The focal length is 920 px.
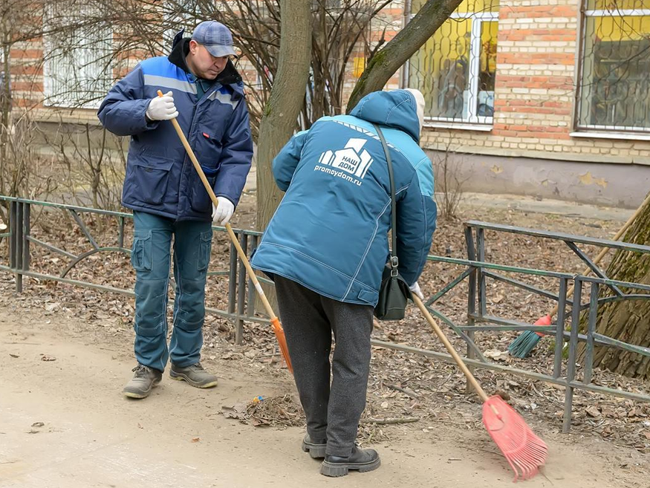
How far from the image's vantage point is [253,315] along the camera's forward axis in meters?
5.55

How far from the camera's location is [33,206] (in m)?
9.01

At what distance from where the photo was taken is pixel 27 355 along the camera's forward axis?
5.34m

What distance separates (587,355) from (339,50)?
4.42 m

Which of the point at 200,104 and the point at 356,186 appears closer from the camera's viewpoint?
the point at 356,186

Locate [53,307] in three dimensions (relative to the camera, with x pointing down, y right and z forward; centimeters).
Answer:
(44, -190, 641)

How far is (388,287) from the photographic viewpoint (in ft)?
12.0

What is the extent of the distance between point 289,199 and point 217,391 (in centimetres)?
149

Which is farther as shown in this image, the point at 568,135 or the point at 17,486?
the point at 568,135

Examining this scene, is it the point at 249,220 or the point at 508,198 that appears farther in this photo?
the point at 508,198

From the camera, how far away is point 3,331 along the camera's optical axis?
5.82m

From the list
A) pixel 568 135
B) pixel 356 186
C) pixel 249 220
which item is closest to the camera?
pixel 356 186

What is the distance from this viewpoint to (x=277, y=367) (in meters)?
5.25

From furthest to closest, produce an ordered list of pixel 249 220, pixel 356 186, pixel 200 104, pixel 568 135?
pixel 568 135 > pixel 249 220 > pixel 200 104 > pixel 356 186

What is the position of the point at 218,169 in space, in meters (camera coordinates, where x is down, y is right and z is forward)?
(-0.38, -0.54, 4.63)

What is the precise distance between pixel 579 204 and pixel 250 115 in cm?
553

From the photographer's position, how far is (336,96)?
814cm

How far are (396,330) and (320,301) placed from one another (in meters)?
2.69

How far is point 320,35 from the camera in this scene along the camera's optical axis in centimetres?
751

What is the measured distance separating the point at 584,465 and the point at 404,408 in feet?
3.26

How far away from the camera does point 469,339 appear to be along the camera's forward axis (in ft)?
15.4

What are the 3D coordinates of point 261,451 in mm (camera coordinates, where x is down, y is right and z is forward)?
(902, -275, 3996)

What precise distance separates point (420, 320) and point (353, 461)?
2.91m
